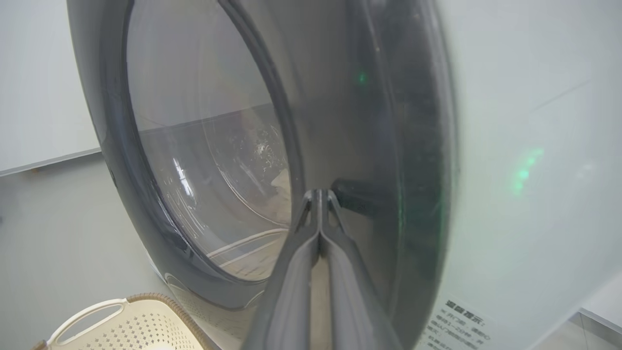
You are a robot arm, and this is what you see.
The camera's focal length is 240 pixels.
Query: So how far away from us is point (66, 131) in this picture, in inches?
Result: 25.2 in
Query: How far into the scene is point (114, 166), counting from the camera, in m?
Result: 0.302 m
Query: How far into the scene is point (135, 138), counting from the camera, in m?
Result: 0.293 m
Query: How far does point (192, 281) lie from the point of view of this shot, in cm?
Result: 28.5 cm
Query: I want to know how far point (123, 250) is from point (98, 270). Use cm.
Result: 7.3 cm
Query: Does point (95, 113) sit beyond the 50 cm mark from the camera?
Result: no
